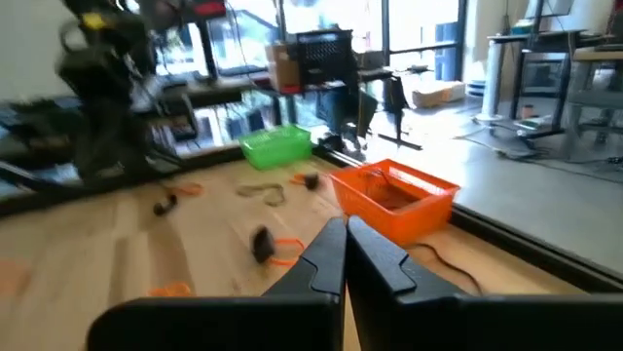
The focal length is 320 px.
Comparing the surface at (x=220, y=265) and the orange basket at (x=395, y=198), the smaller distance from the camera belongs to the surface at (x=220, y=265).
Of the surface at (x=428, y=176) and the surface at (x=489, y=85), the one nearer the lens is the surface at (x=428, y=176).
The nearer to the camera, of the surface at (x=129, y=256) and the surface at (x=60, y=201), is the surface at (x=129, y=256).
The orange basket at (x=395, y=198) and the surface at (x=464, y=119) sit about 402 centimetres from each other.
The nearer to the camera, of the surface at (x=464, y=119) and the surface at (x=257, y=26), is the surface at (x=257, y=26).
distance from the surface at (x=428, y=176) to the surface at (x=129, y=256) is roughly 42 centimetres
